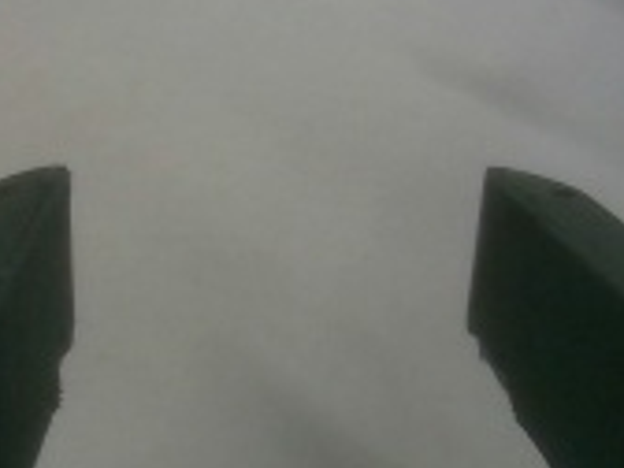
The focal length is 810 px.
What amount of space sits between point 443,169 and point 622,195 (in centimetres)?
3.7

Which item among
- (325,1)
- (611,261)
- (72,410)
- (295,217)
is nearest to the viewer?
(611,261)

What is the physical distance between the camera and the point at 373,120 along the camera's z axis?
19.1 cm

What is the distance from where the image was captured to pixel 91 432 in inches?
5.84

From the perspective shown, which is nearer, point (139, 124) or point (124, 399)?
point (124, 399)

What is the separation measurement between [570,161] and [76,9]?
130 mm

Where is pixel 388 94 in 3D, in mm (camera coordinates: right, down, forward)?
(18, -34, 196)

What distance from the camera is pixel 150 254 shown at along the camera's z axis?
0.169 meters

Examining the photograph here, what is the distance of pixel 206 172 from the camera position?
182 mm

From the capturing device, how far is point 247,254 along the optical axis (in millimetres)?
171

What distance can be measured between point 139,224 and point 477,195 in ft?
0.241

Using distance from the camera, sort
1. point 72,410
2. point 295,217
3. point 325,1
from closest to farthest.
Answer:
point 72,410 → point 295,217 → point 325,1

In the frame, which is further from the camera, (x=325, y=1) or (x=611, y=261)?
(x=325, y=1)

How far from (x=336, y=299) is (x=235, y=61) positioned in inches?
2.76

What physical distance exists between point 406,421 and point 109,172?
0.084 metres

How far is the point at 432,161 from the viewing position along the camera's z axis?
185mm

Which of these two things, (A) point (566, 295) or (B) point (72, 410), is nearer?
(A) point (566, 295)

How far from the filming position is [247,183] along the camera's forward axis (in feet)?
0.591

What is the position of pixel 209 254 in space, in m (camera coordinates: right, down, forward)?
(-0.022, 0.004, 0.170)

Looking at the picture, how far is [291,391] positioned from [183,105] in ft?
0.248

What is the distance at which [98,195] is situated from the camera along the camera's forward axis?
17.7cm

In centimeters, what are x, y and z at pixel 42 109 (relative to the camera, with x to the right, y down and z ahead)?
(-6.6, -3.0, 19.0)

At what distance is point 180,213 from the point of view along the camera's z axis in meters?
0.175
